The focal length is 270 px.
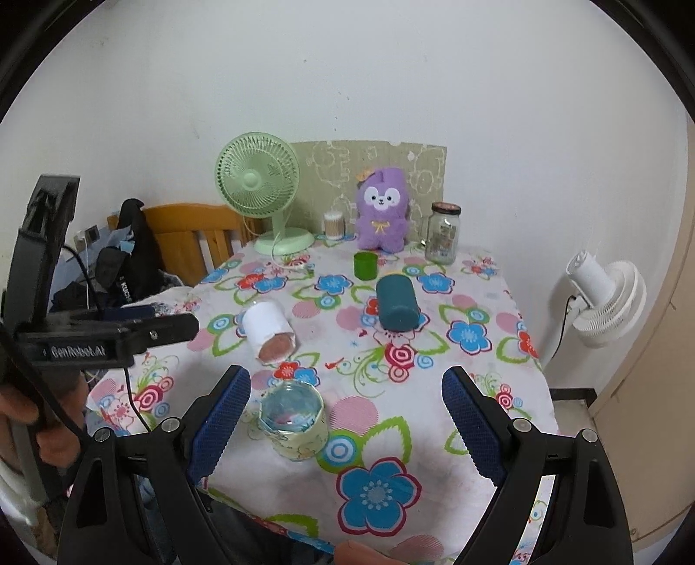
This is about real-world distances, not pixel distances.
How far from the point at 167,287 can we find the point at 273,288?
0.738 m

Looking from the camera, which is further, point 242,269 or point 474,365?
point 242,269

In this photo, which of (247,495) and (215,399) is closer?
(215,399)

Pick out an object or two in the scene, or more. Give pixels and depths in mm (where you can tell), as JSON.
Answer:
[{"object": "worktop", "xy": [491, 391]}, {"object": "white fan", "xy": [603, 300]}, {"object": "green fan", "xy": [261, 191], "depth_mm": 558}]

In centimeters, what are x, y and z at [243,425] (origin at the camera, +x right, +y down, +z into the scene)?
(-12.4, 15.6, 28.1)

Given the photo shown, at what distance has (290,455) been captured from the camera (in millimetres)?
240

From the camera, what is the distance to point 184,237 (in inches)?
35.25

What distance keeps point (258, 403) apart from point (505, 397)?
1.073 ft

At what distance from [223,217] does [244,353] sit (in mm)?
608

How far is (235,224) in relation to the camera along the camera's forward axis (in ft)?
2.664

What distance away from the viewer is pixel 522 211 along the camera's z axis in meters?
0.617

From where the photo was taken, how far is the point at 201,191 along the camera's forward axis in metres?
0.802

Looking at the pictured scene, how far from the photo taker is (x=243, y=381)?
10.5 cm

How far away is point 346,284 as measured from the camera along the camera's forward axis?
1.814 ft

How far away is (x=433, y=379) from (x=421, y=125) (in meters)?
0.611

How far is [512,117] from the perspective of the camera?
48.7 cm

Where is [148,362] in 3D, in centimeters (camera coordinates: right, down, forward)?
(-33.6, 11.2, 35.4)

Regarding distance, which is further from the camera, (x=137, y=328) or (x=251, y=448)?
(x=251, y=448)
